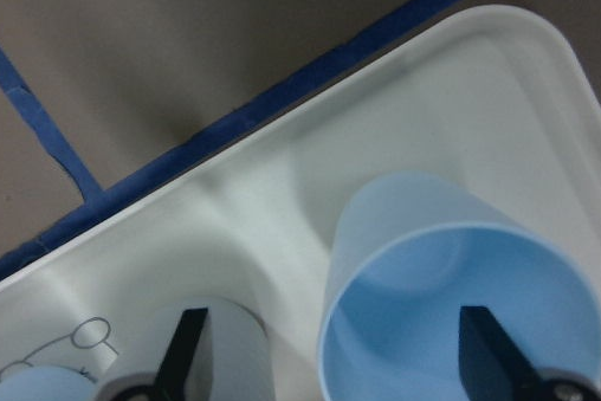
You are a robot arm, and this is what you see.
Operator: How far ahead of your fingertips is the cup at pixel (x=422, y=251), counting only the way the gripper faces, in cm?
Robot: 6.5 cm in the pointing direction.
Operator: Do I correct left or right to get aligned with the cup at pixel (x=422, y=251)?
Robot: Hmm, right.
